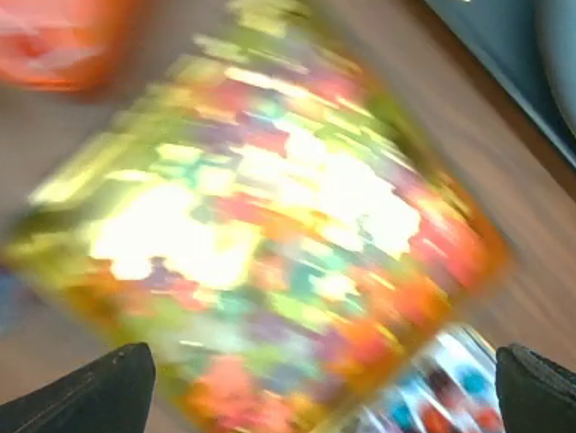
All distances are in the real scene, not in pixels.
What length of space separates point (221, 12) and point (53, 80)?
0.09 metres

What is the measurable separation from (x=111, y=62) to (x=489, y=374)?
256mm

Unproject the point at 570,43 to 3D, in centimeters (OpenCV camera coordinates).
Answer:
(14.2, -8.7, 29.9)

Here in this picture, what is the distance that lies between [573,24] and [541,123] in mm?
53

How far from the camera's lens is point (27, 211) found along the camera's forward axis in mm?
303

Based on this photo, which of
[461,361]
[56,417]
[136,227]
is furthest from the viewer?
[461,361]

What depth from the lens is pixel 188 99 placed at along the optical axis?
0.985ft

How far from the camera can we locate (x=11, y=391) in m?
0.31

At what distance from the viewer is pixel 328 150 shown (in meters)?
0.30

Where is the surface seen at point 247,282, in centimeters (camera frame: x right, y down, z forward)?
(-2.1, 3.4, 30.5)

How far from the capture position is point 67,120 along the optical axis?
0.995ft

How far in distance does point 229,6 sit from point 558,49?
0.536 feet

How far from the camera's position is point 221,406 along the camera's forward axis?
304 millimetres

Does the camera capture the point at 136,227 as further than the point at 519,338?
No

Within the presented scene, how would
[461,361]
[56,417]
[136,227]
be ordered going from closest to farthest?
[56,417] → [136,227] → [461,361]

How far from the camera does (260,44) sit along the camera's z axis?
0.30 m

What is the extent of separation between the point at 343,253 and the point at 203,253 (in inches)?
2.83

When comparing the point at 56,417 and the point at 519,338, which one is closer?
the point at 56,417

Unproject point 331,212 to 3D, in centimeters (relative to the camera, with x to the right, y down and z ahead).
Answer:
(2.3, -0.2, 30.8)

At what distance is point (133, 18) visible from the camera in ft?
0.98

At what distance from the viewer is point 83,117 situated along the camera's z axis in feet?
1.00

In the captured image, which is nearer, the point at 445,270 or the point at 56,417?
the point at 56,417

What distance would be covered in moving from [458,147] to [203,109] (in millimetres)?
134
